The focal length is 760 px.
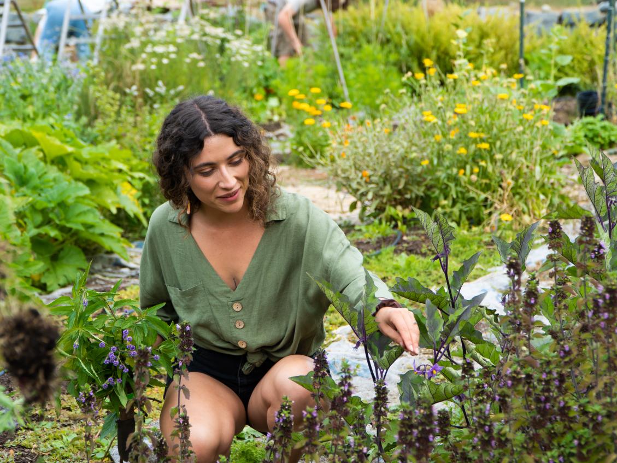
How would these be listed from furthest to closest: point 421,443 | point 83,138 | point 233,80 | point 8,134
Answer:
point 233,80 > point 83,138 > point 8,134 > point 421,443

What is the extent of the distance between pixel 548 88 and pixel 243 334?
516cm

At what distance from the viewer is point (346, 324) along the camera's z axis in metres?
3.80

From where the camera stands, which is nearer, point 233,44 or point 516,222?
point 516,222

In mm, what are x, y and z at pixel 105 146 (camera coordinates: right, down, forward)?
(-1337, -562, 5030)

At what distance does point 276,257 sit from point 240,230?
0.50 ft

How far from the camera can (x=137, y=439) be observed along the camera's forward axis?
1.68 m

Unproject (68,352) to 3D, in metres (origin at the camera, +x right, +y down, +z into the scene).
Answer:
(-0.66, 0.33, 2.10)

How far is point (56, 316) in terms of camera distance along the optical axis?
10.5 feet

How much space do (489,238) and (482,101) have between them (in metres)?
0.96

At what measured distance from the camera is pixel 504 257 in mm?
1832

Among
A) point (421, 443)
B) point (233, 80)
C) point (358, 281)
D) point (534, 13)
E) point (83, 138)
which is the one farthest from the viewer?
point (534, 13)

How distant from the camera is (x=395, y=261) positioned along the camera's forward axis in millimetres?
4441

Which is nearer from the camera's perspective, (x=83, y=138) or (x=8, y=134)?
(x=8, y=134)

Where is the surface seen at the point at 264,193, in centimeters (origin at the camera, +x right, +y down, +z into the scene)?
(-13, -11, 228)

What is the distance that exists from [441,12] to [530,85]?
4.82 meters

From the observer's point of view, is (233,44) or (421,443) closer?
(421,443)

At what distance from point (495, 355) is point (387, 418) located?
311 mm

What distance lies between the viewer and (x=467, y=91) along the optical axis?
17.0 feet

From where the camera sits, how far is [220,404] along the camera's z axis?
2.24 m

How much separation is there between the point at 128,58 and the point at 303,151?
6.75 feet

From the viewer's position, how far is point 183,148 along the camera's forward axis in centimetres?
221

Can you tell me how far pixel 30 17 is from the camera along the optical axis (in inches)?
484
